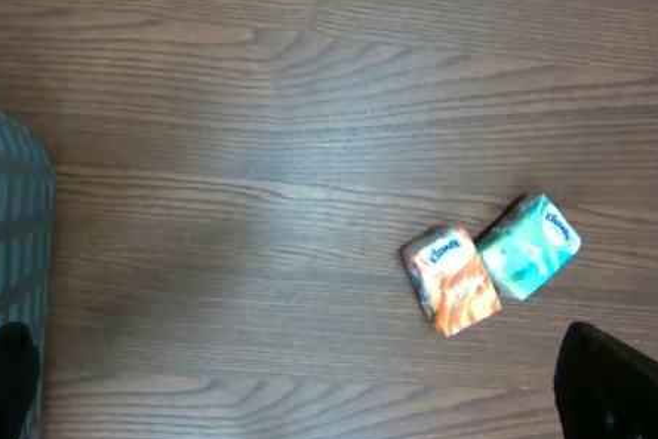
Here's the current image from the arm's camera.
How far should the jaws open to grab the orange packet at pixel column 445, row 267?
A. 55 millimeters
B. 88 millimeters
A. 55 millimeters

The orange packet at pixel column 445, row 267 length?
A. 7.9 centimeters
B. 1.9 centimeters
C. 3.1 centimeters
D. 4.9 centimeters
A. 7.9 centimeters

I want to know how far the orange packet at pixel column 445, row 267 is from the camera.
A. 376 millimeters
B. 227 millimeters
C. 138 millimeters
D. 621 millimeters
A. 376 millimeters

